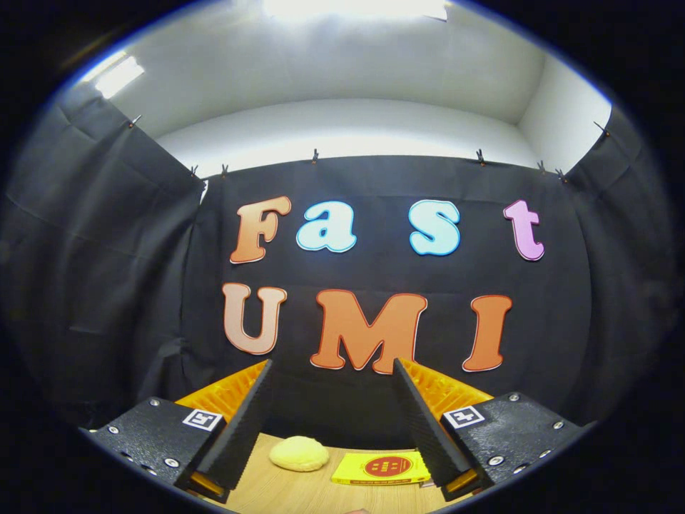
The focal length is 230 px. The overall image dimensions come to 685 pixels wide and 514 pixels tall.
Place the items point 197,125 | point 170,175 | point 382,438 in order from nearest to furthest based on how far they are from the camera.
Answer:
point 382,438, point 170,175, point 197,125

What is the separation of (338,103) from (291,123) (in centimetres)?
45.4

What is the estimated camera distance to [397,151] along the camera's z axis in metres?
1.08

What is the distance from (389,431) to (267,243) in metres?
0.96

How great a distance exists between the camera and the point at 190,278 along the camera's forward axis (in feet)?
3.32

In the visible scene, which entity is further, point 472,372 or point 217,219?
point 217,219

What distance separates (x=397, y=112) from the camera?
143.0cm

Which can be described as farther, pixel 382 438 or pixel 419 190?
pixel 419 190

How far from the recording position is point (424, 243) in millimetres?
764

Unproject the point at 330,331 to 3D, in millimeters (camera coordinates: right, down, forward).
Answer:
(-41, 287, 750)

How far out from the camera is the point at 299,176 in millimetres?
1024

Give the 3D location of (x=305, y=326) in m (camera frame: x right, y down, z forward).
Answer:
(-0.131, 0.280, 0.784)

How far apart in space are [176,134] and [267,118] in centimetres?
145.8

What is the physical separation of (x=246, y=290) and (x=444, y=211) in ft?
2.79

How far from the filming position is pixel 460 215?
759 millimetres

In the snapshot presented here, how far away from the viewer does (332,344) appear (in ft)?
2.40

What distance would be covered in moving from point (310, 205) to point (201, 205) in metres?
0.74

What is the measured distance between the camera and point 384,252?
79.3 cm

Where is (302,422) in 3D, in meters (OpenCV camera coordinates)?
(-0.142, 0.699, 0.650)

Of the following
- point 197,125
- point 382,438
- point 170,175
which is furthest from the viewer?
point 197,125

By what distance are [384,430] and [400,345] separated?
1.212 feet

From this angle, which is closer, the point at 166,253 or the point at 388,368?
the point at 388,368

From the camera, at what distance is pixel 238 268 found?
95.3 cm
